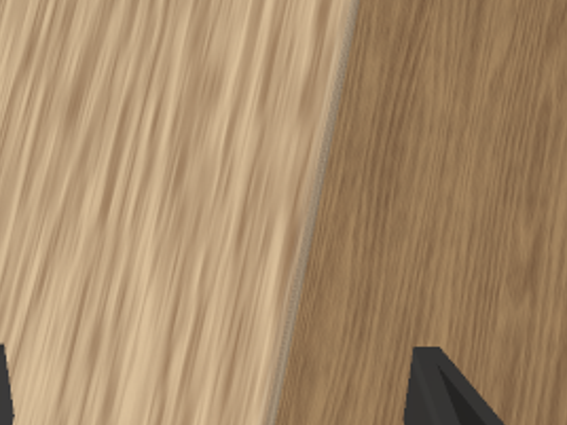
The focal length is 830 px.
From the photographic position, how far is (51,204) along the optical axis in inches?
9.89

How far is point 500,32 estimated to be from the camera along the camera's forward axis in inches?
37.10

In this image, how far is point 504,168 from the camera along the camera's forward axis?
0.925 meters

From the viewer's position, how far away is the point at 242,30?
0.822 ft

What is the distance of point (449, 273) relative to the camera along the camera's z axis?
91.9 cm

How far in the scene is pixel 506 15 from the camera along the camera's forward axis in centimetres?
94.4
